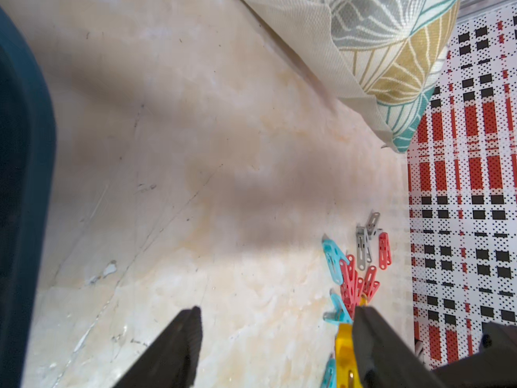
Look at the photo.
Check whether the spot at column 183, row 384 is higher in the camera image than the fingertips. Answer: no
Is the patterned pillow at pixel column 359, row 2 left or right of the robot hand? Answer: right
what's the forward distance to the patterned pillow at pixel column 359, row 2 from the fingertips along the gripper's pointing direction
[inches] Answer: 4.5 inches
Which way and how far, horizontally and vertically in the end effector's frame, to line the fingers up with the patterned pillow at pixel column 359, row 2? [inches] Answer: right: 1.9 inches, up: 4.0 inches
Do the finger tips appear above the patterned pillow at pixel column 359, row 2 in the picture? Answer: no
